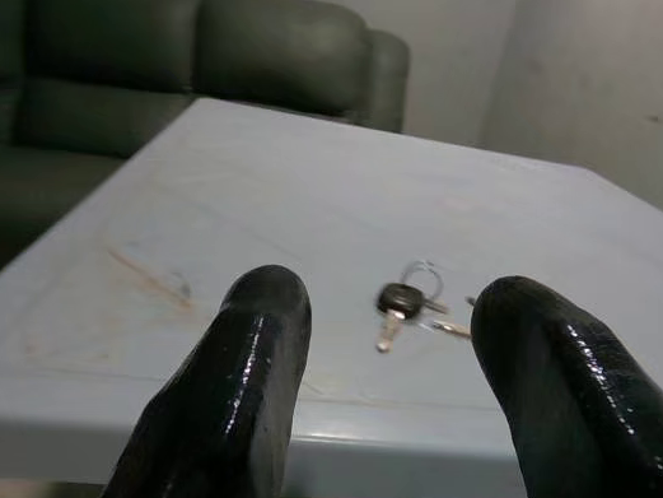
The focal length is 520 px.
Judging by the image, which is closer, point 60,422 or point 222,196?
point 60,422

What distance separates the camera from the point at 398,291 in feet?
1.172

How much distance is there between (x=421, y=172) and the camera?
76.9 cm

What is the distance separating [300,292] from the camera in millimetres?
96

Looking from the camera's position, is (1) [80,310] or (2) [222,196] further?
(2) [222,196]

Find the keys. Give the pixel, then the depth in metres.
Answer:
(409,305), 0.347 metres

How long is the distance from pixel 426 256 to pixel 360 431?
230 mm

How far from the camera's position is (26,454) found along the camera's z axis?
223 millimetres

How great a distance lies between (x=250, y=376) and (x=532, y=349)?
0.043 m

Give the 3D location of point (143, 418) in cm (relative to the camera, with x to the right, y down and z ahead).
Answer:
(-2.3, 2.1, 6.5)

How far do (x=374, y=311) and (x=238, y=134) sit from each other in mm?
533

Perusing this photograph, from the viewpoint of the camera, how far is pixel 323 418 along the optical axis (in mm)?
250

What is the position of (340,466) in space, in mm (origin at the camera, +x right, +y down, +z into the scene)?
(4, 100, 236)

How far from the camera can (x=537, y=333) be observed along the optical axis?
0.077m

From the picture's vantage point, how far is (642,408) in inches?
2.35

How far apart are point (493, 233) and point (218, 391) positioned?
0.513 m

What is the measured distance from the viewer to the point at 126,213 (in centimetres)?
43.1

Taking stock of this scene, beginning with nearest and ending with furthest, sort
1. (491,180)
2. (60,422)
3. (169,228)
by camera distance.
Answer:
1. (60,422)
2. (169,228)
3. (491,180)
